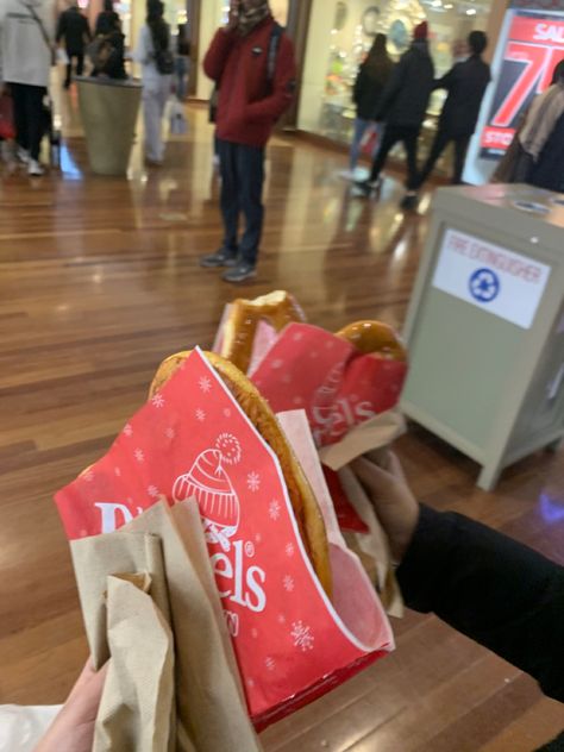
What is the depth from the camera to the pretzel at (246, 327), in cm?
66.2
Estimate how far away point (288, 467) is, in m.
0.480
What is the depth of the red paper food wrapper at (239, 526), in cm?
49.1
